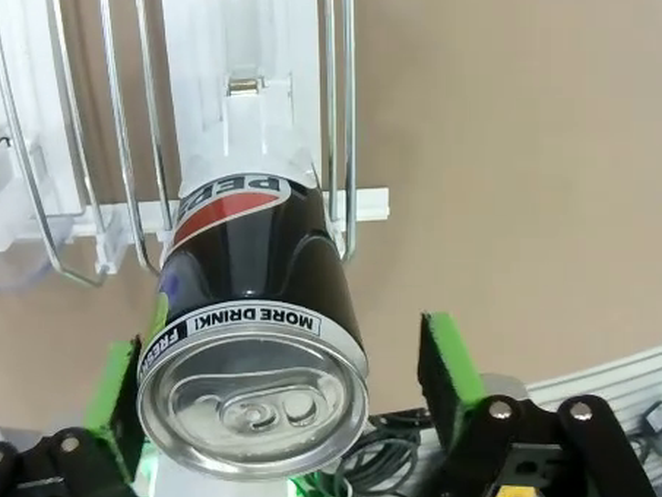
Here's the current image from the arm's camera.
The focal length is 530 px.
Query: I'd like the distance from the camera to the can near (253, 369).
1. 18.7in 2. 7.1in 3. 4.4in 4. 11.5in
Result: 3
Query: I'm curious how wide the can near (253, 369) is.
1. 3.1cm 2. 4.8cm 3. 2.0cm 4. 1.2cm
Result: 2
